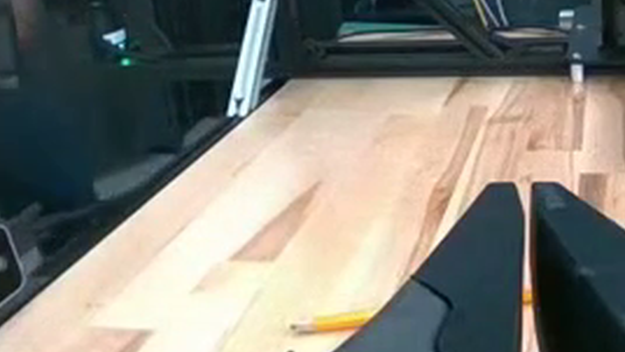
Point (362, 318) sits 16.4 in from the camera.
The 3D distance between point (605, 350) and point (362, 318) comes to 14.0 in.
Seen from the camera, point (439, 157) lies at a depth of 23.2 in.
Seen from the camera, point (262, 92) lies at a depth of 31.5 in.
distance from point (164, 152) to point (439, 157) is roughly 9.6 in
